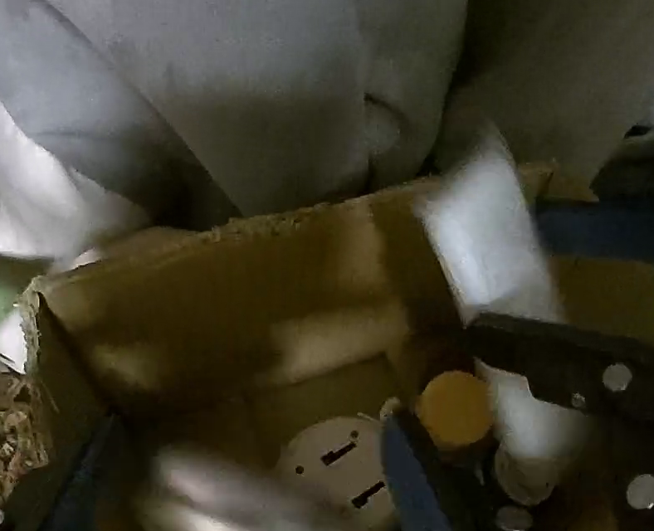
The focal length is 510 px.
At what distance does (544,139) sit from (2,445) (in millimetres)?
333

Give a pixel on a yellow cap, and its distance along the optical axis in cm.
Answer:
(454, 403), 24.4 cm

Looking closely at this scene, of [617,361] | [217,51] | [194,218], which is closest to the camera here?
[617,361]

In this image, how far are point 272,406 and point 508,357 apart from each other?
17.7 cm

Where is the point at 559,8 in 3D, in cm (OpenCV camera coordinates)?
(8.9, -9.4, 15.7)

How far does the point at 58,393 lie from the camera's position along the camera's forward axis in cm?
14.1

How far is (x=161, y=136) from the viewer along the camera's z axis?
0.240 meters

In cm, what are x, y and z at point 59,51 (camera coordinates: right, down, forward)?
(-10.9, -9.3, 17.9)

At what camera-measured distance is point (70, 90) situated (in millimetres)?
200

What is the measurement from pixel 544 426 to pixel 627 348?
0.066m

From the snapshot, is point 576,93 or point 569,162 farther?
point 569,162

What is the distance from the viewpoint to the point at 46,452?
117mm

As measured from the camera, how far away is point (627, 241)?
12.9 centimetres

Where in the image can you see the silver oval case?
[255,528]

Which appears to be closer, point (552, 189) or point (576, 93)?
point (576, 93)

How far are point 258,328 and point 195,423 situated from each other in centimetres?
8.0

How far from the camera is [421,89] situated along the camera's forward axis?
20.5 centimetres

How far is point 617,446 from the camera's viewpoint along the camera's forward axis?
0.086 metres

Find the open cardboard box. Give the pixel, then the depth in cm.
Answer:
[222,275], 18.2 cm

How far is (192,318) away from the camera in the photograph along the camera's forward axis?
19.4 centimetres
